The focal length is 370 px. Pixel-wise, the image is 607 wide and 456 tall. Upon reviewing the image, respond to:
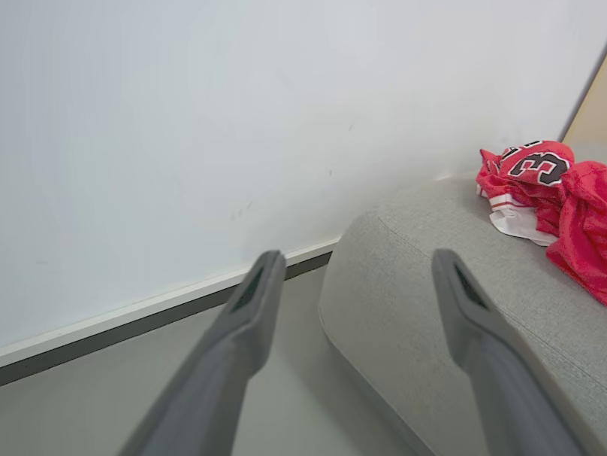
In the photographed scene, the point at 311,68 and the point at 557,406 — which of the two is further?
the point at 311,68

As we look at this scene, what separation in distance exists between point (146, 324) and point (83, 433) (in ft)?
0.61

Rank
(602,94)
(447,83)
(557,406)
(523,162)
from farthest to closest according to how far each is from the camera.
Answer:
1. (602,94)
2. (447,83)
3. (523,162)
4. (557,406)

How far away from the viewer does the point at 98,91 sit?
450 mm

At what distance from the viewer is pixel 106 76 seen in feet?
1.46

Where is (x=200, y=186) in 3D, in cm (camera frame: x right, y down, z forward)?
(-15.8, -6.5, 59.4)

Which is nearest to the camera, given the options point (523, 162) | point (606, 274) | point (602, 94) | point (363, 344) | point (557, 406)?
point (557, 406)

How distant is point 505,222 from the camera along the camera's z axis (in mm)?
444

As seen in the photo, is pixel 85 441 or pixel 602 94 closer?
pixel 85 441

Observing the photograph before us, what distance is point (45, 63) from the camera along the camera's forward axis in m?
0.41

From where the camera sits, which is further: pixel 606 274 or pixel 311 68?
pixel 311 68

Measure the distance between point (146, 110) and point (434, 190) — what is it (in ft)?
1.34

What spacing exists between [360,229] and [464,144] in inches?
26.23

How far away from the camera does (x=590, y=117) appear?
127.9 cm

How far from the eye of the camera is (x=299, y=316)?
2.496 ft

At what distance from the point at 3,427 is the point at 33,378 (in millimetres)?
77

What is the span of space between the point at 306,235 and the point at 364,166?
0.649 ft

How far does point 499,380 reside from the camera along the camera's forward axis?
6.2 centimetres

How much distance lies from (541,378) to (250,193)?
24.42 inches

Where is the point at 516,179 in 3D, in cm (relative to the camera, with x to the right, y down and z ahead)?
(26.7, -6.2, 43.3)

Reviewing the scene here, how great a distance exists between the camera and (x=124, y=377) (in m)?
0.61

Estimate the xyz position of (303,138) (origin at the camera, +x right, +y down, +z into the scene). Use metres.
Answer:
(0.001, -0.159, 0.659)

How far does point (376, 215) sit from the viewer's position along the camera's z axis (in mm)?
504
